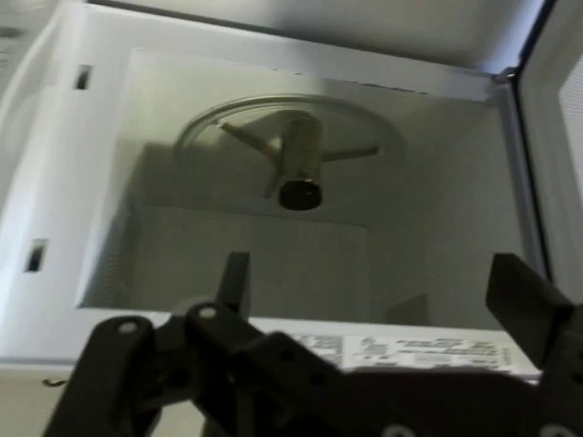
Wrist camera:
How much is the distance from the bottle located at (x=302, y=154) to the spot at pixel (x=475, y=82) in cm? Answer in JSON. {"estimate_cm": 18.5}
Compute the depth of the spot at pixel (x=81, y=390) in camera coordinates. Report lengths in cm. Answer in JSON. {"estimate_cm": 8.6}
Depth to the bottle located at (x=302, y=154), please. Report lengths in cm. Answer in JSON. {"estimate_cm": 45.8}
